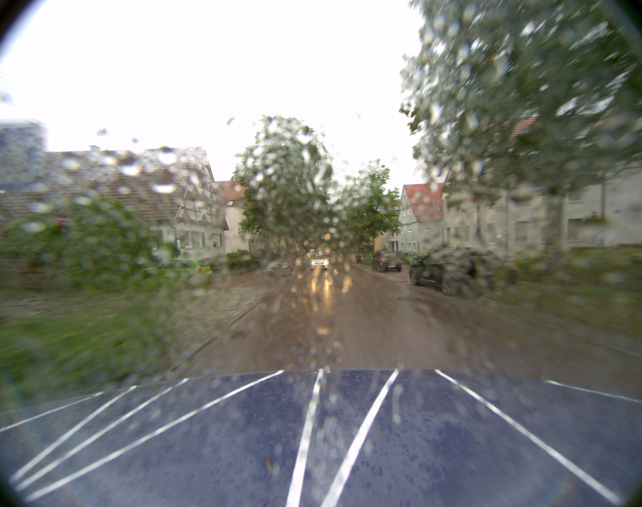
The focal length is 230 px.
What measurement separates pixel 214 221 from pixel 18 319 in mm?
16015

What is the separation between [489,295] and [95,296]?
14750 millimetres

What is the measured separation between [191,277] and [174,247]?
459cm

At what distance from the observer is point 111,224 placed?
30.2 ft

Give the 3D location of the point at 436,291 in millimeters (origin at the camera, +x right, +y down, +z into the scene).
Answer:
(4524, 1430, 8960)

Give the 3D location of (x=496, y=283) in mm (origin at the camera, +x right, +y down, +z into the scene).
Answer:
(5133, 819, 6646)

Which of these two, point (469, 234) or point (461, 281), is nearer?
point (461, 281)

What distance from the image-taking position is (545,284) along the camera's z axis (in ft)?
18.3

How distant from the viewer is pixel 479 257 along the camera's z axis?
7.11 meters

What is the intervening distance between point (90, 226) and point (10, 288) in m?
3.96

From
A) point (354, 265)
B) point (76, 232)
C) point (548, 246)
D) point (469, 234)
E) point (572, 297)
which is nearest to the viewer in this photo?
point (572, 297)

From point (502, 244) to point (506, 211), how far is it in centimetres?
230

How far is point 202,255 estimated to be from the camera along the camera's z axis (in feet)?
62.4

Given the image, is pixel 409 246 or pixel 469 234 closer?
pixel 469 234

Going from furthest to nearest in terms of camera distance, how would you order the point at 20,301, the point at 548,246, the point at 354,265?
the point at 354,265
the point at 20,301
the point at 548,246

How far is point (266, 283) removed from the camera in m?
13.4

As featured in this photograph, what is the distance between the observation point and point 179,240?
15857 mm

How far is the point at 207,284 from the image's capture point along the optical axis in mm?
13215

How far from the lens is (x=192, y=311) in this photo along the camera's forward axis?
7.06m

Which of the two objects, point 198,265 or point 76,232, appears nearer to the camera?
point 76,232

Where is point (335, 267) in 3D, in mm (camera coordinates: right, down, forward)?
(1424, 1224, 23218)

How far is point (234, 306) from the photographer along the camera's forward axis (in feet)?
24.7

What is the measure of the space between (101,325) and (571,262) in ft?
42.7
